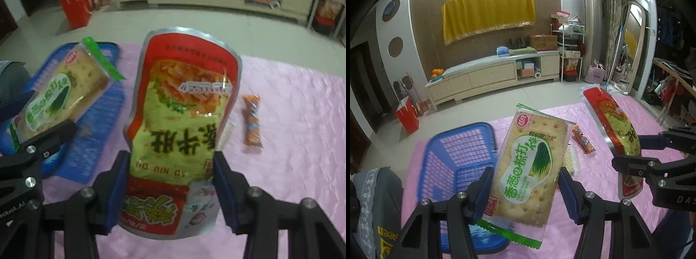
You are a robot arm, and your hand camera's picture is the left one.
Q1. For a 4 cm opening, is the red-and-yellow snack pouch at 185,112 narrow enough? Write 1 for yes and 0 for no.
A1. 0

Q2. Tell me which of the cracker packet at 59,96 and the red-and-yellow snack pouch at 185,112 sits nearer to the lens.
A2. The red-and-yellow snack pouch

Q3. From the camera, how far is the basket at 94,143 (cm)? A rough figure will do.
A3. 33 cm

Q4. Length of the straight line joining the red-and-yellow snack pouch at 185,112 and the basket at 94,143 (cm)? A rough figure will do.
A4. 28 cm

